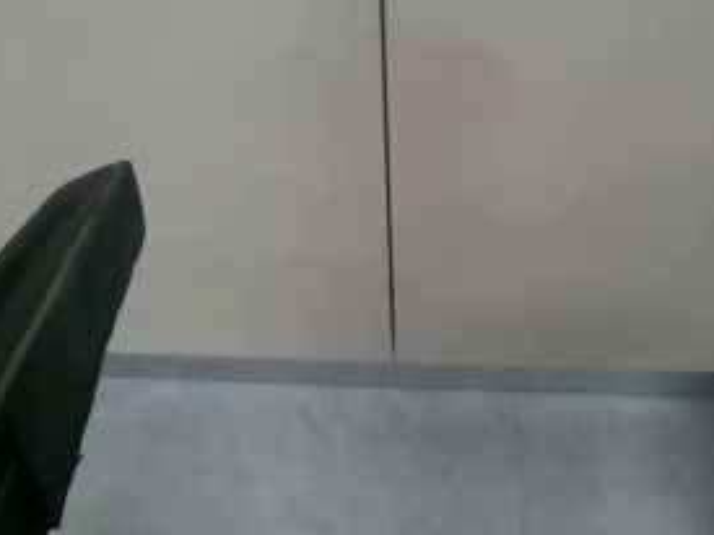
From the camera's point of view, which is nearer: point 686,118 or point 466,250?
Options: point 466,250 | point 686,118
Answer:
point 686,118
